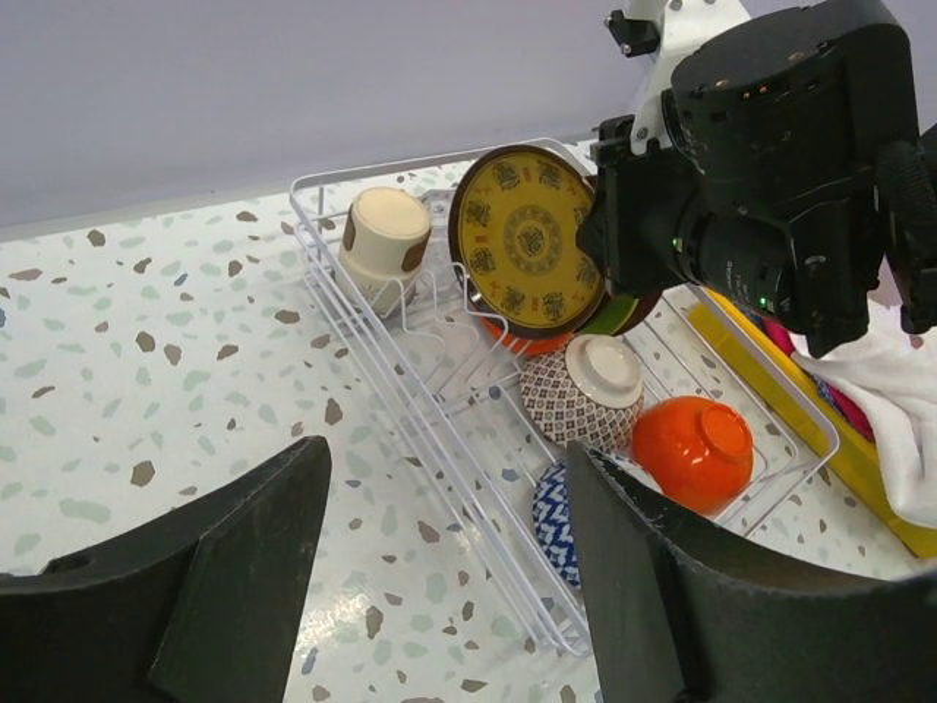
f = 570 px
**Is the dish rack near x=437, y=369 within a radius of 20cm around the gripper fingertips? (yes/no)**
No.

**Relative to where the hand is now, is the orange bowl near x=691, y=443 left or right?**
Right.

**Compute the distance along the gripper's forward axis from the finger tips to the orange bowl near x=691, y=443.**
18.1cm.

